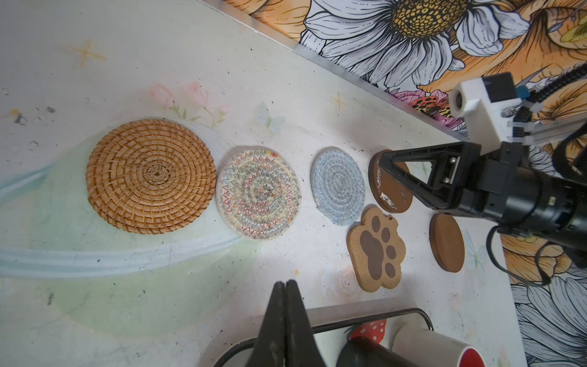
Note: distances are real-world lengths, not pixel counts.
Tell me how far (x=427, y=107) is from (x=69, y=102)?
65.3 cm

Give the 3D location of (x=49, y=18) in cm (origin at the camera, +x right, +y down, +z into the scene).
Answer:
(-22.0, -13.8, 19.1)

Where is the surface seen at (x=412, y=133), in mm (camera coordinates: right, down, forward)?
(282, -89, 457)

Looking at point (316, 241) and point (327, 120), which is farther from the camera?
point (327, 120)

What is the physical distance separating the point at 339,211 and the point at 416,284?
0.673ft

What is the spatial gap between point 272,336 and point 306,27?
396 millimetres

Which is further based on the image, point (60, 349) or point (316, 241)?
point (316, 241)

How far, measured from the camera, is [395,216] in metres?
0.368

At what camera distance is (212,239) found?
0.713ft

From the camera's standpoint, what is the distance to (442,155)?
8.69 inches

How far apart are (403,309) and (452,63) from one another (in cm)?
42.6

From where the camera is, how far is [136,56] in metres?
0.220

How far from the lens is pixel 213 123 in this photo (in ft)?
0.804

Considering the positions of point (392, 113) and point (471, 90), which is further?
point (392, 113)

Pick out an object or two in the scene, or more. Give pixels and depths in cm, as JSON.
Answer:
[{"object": "paw", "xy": [376, 249], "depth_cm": 32.0}]

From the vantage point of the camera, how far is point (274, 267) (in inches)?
9.56

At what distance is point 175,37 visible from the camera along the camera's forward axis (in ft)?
0.805

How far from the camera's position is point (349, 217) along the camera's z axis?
0.309 meters
